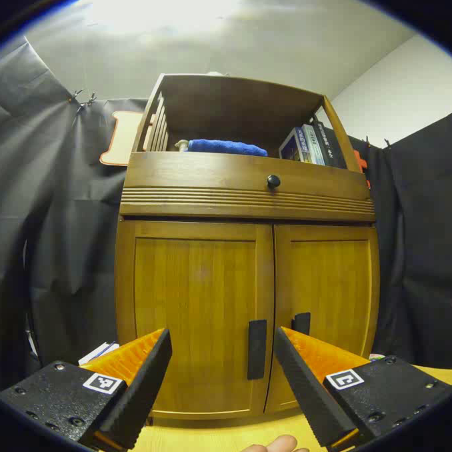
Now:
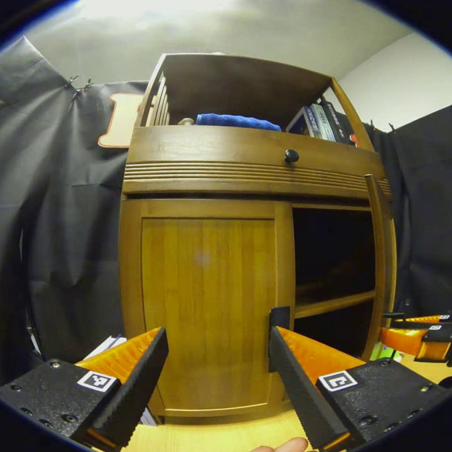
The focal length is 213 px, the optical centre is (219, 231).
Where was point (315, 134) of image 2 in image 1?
[304, 155]
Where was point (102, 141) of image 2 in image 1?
[103, 158]
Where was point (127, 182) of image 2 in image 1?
[123, 204]
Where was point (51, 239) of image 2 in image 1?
[52, 249]
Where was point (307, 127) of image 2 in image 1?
[296, 148]
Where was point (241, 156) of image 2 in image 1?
[227, 182]
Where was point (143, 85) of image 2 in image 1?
[143, 103]
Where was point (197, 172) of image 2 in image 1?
[186, 197]
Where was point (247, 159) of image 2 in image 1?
[232, 185]
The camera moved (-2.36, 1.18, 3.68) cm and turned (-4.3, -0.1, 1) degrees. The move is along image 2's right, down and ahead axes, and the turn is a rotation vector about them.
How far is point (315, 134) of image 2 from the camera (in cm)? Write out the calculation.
Same point in image 1: (304, 155)
Lens distortion: too large to triangulate
Depth ≈ 51.0 cm
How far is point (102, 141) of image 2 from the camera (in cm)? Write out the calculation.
Same point in image 1: (103, 158)
Lens distortion: too large to triangulate
Depth ≈ 64.3 cm
